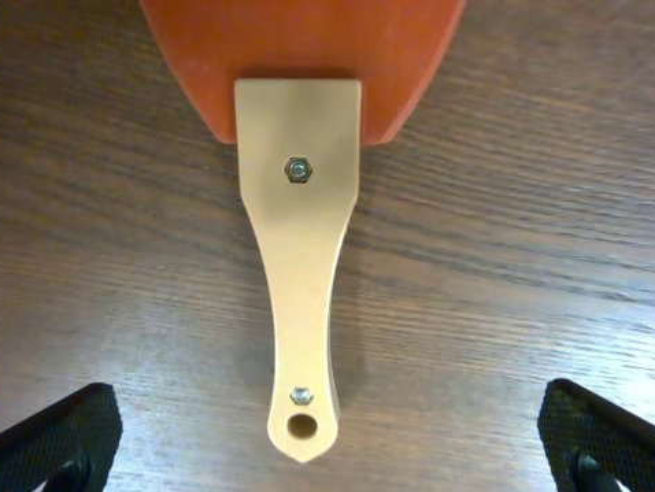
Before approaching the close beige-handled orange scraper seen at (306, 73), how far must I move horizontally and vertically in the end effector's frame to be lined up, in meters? left: 0.01 meters, then up: 0.06 meters
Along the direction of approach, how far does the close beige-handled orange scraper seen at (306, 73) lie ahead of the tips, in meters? 0.06 meters
